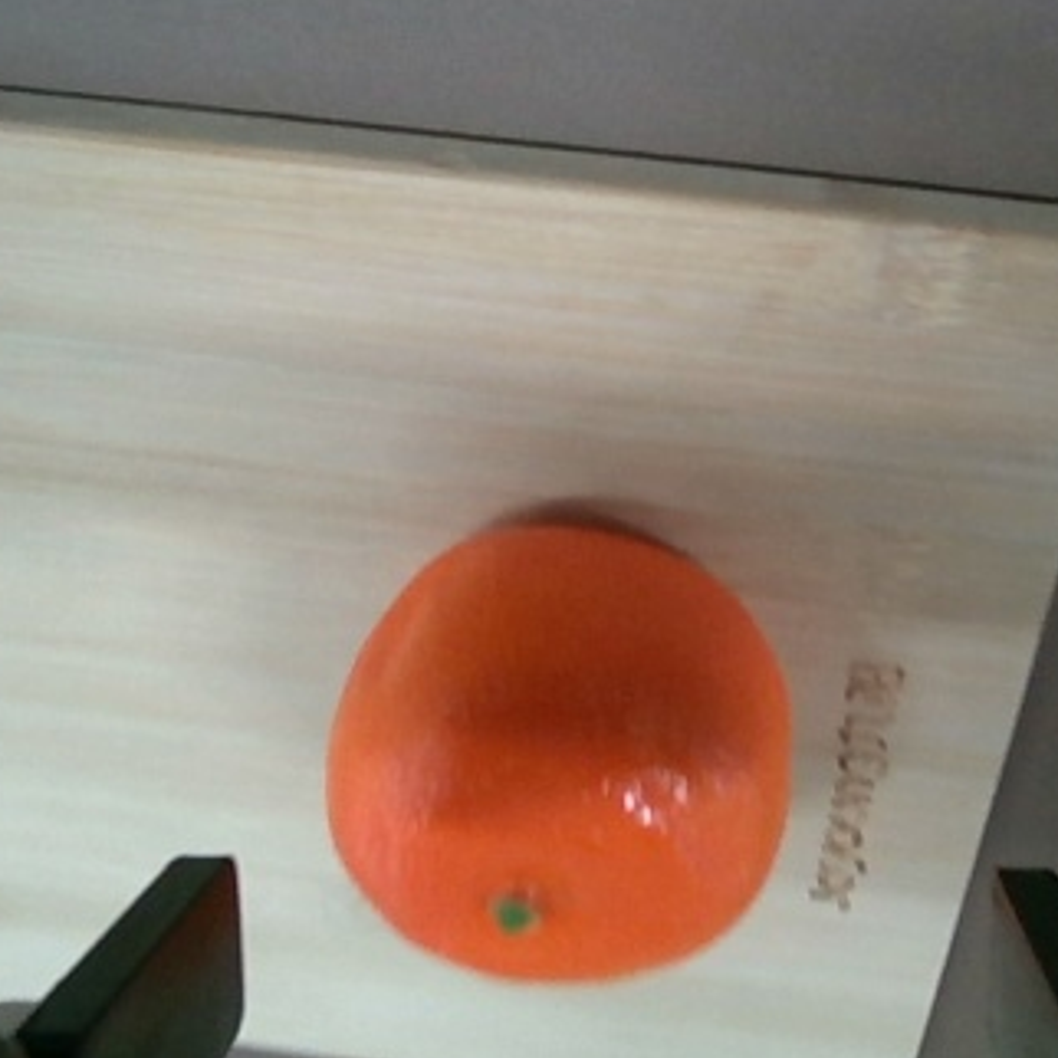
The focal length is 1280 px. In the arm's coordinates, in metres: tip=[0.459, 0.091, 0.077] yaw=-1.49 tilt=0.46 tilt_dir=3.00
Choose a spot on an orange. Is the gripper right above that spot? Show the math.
Orange: at (560, 744)
Spot straight below the gripper: (639, 816)
Gap right in the picture ≈ -0.011 m
Gap up in the picture ≈ 0.010 m
Picture right, in the arm's axes = (cos(yaw), sin(yaw)) = (cos(-1.49), sin(-1.49)) = (0.081, -0.997)
Picture up, in the arm's axes = (-sin(yaw), cos(yaw)) = (0.997, 0.081)
Move = gap right × picture right + gap up × picture up = -0.011 × (0.081, -0.997) + 0.010 × (0.997, 0.081) = (0.009, 0.012) m
New position = tip + move = (0.459, 0.091) + (0.009, 0.012) = (0.468, 0.103) m
Distance to move = √(0.009² + 0.012²) = 0.015 m
Lined up (within 0.02 m)? 0.015 < 0.02, so yes
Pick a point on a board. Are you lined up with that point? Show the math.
Board: at (64, 422)
Spot straight below the gripper: (639, 816)
Gap right in the picture ≈ -0.108 m
Gap up in the picture ≈ 0.031 m
Picture right, in the arm's axes = (cos(yaw), sin(yaw)) = (cos(-1.49), sin(-1.49)) = (0.081, -0.997)
Picture up, in the arm's axes = (-sin(yaw), cos(yaw)) = (0.997, 0.081)
Move = gap right × picture right + gap up × picture up = -0.108 × (0.081, -0.997) + 0.031 × (0.997, 0.081) = (0.022, 0.110) m
New position = tip + move = (0.459, 0.091) + (0.022, 0.110) = (0.481, 0.201) m
Distance to move = √(0.022² + 0.110²) = 0.112 m
Lined up (within 0.02 m)? 0.112 ≥ 0.02, so no
